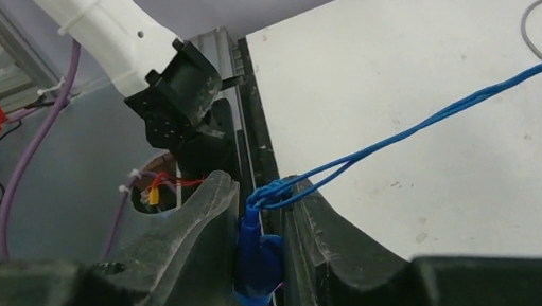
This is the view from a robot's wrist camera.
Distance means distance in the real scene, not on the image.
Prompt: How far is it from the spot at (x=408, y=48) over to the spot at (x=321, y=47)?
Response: around 4.8 in

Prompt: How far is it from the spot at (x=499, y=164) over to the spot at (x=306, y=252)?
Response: around 15.6 in

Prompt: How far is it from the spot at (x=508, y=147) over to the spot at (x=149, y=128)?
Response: around 13.7 in

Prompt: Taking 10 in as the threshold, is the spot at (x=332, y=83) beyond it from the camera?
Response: yes

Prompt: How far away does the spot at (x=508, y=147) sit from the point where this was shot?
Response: around 17.0 in

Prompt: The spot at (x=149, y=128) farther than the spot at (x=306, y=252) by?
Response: around 14.8 in

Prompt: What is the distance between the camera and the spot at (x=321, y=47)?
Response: around 25.0 in

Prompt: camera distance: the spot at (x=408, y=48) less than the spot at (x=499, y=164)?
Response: no

